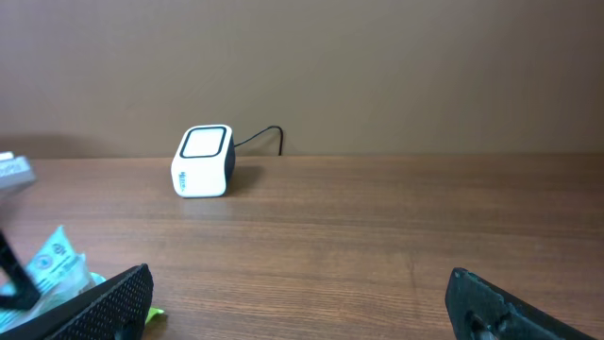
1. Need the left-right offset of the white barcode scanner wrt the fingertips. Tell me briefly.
Probably 15.5 centimeters to the left.
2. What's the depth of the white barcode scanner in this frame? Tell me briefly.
That's 49.2 centimeters.
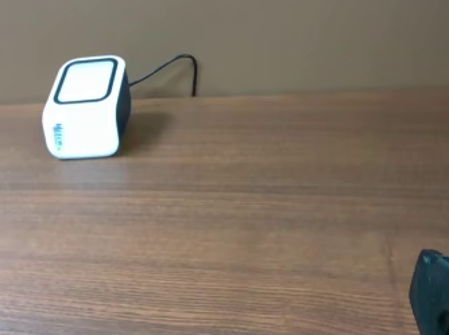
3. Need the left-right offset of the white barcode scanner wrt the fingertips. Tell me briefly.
Probably 13.2 centimeters to the left.
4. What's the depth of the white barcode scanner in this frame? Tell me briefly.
That's 49.6 centimeters.
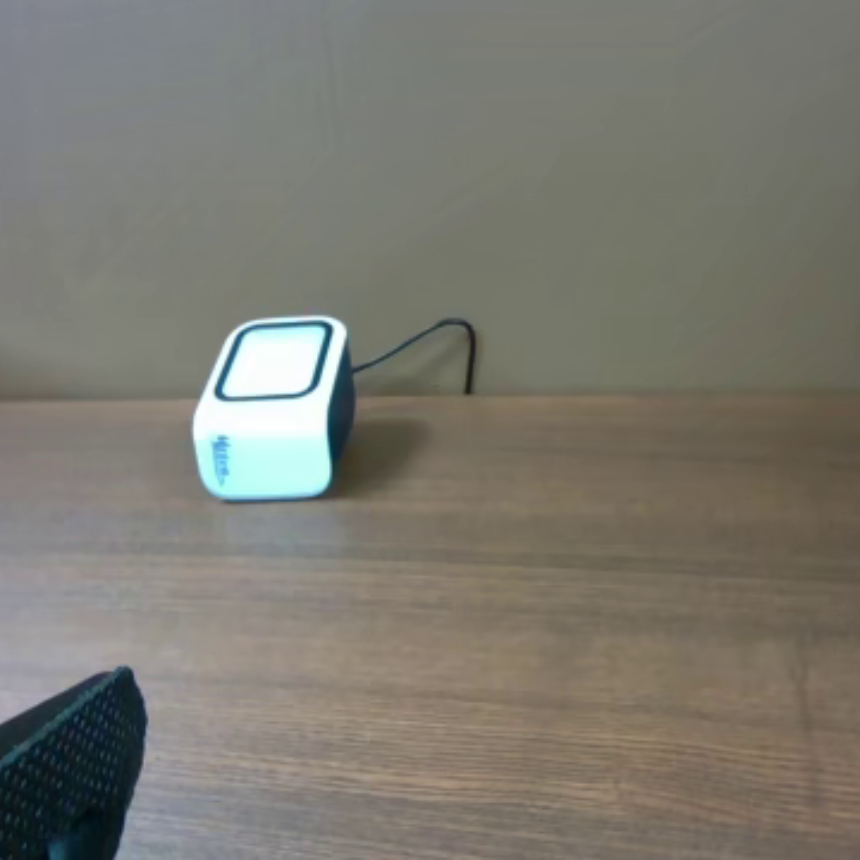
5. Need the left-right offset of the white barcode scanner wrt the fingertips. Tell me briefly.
Probably 15.5 centimeters to the left.
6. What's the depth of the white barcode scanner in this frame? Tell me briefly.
That's 49.3 centimeters.
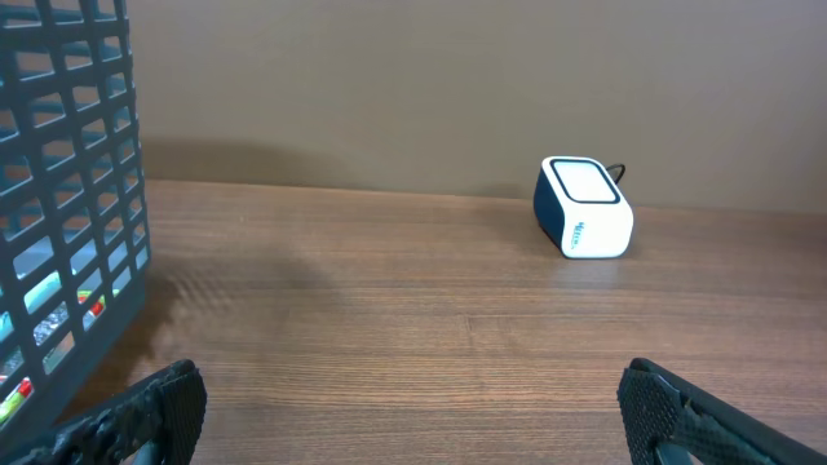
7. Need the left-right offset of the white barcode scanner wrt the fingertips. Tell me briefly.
Probably 19.2 centimeters to the right.
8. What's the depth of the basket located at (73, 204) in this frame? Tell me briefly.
That's 25.8 centimeters.
